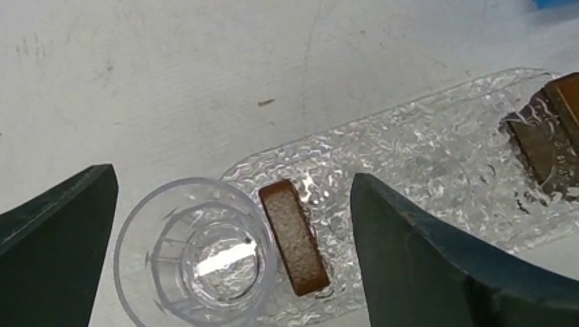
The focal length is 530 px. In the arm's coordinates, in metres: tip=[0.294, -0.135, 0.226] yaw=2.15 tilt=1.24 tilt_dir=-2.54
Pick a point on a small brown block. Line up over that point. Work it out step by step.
Small brown block: at (280, 196)
Where the gripper would land: (261, 243)
Gap right in the image ~ 0.009 m
Gap up in the image ~ 0.024 m
Image right, in the arm's axes = (cos(yaw), sin(yaw)) = (cos(2.15), sin(2.15)) = (-0.547, 0.837)
Image up, in the arm's axes = (-sin(yaw), cos(yaw)) = (-0.837, -0.547)
Move = gap right * image right + gap up * image up = 0.009 * (-0.547, 0.837) + 0.024 * (-0.837, -0.547) = (-0.025, -0.006) m
Target = tip + move = (0.294, -0.135) + (-0.025, -0.006) = (0.269, -0.141) m
Length of the move = sqrt((-0.025)**2 + (-0.006)**2) = 0.026 m
Lined up to begin with (within 0.02 m)? 0.026 >= 0.02, so no
